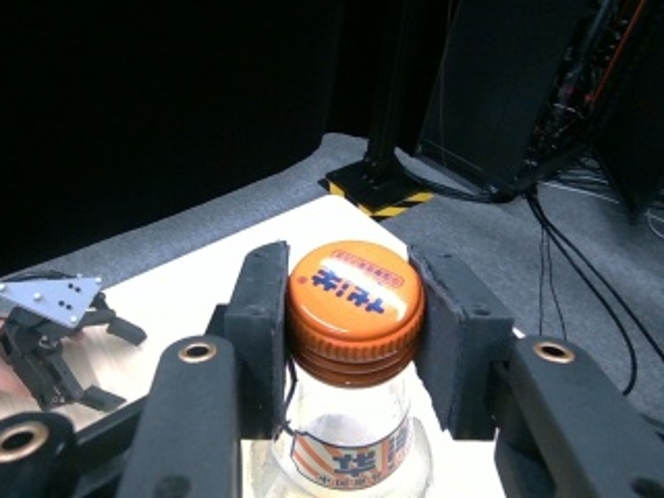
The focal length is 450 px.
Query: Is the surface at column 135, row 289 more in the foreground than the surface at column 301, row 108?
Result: yes
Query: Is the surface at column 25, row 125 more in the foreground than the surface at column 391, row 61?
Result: yes
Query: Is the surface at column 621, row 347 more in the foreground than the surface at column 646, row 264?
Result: yes
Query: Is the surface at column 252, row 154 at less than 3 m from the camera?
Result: yes
